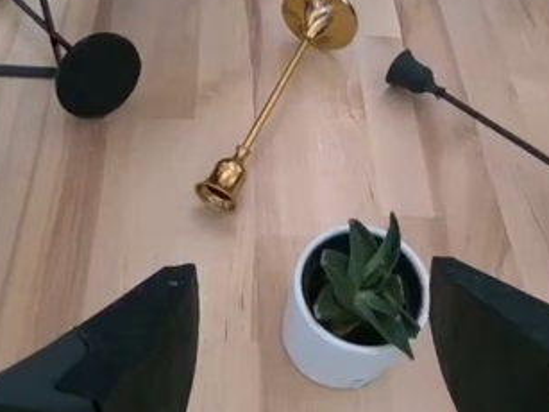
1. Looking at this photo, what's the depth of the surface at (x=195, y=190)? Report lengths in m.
~0.399 metres
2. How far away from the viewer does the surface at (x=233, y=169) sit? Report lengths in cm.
~40.0 centimetres
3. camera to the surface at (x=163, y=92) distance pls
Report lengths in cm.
~46.6 centimetres
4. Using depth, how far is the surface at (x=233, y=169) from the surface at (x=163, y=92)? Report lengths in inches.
~4.4 inches
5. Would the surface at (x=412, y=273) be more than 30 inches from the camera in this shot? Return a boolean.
false
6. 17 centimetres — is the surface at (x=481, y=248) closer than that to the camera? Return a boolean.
false
